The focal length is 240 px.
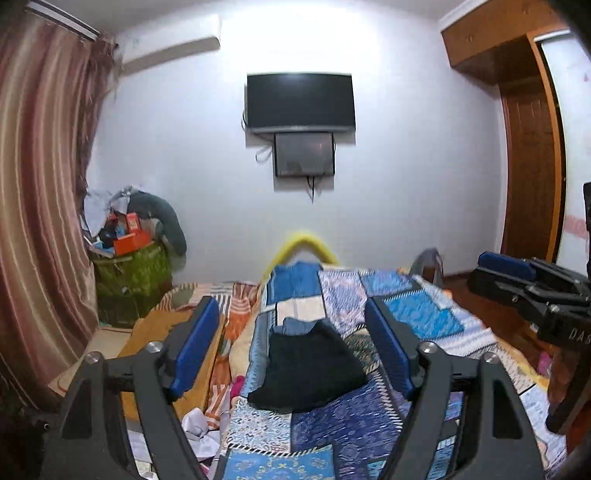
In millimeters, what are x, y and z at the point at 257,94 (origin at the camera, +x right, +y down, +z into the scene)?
(-251, -969, 1345)

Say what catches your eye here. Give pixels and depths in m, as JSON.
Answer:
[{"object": "patchwork bedspread", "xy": [418, 309], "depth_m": 0.706}]

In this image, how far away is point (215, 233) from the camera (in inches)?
64.57

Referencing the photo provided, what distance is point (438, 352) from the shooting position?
7.6 centimetres

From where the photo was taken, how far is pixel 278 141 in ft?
4.747

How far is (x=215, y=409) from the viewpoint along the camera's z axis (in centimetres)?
46.6

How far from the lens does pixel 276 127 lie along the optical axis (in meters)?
1.415

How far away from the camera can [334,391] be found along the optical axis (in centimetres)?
40.6

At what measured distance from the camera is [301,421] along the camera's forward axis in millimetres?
374

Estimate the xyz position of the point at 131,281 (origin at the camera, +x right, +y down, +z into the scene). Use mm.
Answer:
(-1018, 263, 1204)

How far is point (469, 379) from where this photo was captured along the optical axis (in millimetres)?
63

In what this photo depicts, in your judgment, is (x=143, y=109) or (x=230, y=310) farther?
(x=143, y=109)

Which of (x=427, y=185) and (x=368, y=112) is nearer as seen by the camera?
(x=368, y=112)

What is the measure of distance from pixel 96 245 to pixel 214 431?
136.6cm

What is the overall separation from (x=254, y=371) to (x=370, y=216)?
1.436m

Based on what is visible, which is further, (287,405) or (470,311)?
(470,311)

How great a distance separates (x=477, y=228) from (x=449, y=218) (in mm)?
434

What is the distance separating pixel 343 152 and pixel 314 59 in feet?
2.457
